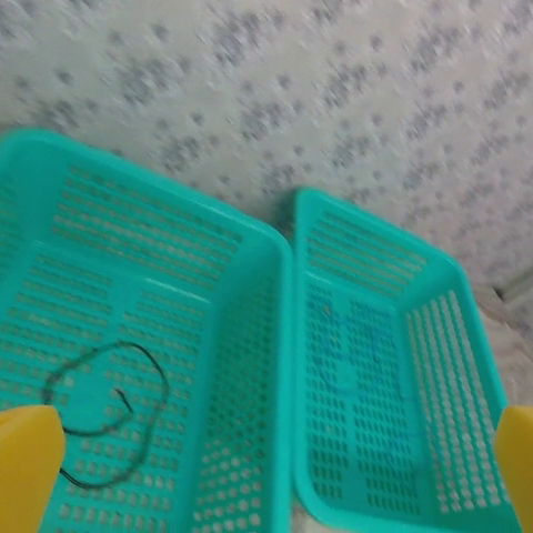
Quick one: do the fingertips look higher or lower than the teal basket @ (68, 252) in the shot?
In the shot, the fingertips appear lower than the teal basket @ (68, 252).
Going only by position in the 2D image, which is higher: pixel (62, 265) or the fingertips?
Pixel (62, 265) is higher in the 2D image.
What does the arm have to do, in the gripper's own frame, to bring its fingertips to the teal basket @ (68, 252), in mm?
It's 201 mm to the left, 96 mm down and 312 mm forward.
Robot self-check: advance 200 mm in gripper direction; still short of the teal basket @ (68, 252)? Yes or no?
Yes.
